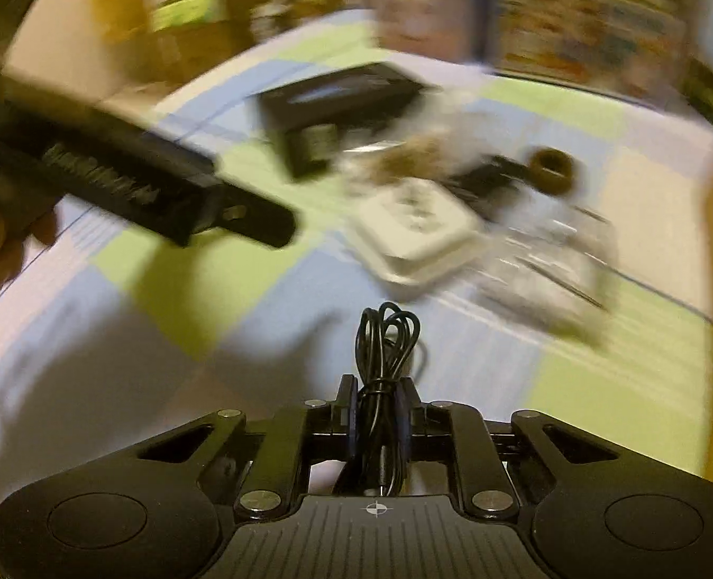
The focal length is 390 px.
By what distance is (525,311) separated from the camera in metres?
0.191

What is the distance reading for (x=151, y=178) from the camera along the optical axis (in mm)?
100

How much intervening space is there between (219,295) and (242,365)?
5.0 centimetres

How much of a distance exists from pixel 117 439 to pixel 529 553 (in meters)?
0.189

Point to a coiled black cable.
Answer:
(386, 343)

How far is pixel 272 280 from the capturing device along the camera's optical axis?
221mm

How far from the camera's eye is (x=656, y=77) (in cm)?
30.6

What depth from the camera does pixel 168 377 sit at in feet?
0.606

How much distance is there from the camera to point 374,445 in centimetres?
11.4

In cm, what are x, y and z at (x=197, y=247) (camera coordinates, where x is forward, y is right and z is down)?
(24.3, -10.4, -2.7)

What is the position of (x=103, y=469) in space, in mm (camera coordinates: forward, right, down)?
(57, -47, 33)

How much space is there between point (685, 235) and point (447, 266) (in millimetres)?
199

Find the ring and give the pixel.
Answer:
(551, 169)

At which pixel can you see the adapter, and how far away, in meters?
(413,227), 0.198 meters

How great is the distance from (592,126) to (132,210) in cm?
38.5

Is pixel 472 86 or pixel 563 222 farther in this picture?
pixel 472 86

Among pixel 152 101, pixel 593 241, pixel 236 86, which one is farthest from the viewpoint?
pixel 152 101

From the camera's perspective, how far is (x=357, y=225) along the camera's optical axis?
0.211 meters

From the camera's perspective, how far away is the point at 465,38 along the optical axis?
1.242ft

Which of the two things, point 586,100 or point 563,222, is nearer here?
point 563,222
